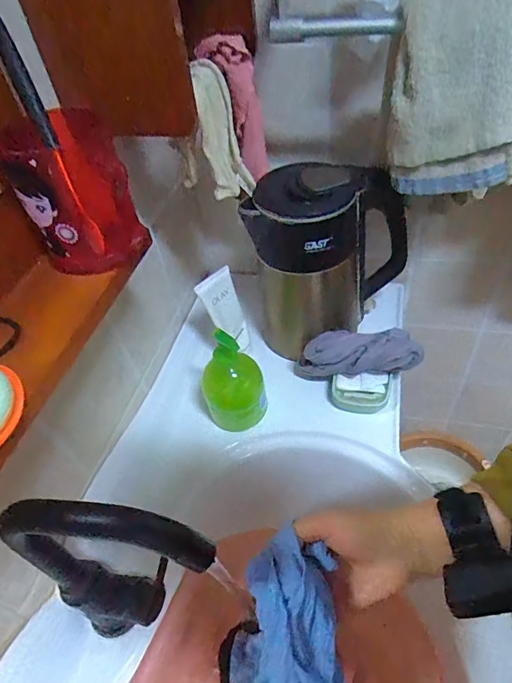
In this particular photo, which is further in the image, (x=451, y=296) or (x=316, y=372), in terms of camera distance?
(x=451, y=296)

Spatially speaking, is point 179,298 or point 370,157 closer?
point 370,157

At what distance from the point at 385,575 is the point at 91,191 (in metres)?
0.39

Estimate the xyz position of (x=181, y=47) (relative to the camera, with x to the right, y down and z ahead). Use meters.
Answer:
(-0.060, -0.238, 0.388)

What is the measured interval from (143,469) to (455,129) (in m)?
0.54

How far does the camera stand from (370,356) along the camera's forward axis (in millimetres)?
580

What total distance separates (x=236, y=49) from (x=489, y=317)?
1.887ft

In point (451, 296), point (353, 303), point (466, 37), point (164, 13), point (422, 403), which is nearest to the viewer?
point (164, 13)

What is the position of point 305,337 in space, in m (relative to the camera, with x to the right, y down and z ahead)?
(0.079, -0.003, 0.684)

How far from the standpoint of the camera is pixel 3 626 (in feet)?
1.32

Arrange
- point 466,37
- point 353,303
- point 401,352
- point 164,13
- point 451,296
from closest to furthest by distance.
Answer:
point 164,13 → point 466,37 → point 401,352 → point 353,303 → point 451,296

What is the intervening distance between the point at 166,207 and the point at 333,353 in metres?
0.30

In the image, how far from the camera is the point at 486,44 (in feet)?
1.37

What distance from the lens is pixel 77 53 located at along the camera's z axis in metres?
0.39

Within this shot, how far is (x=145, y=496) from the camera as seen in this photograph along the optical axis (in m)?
0.56

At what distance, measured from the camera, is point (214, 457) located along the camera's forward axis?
59.6cm

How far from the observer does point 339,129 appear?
1.977 ft

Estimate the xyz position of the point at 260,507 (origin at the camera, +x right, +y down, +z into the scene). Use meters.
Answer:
(0.006, 0.229, 0.578)

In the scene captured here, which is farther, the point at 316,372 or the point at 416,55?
the point at 316,372

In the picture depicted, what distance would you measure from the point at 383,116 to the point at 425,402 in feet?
2.17

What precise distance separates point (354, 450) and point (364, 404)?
66 mm

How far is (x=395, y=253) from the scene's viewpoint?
651mm

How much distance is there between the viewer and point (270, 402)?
24.96 inches
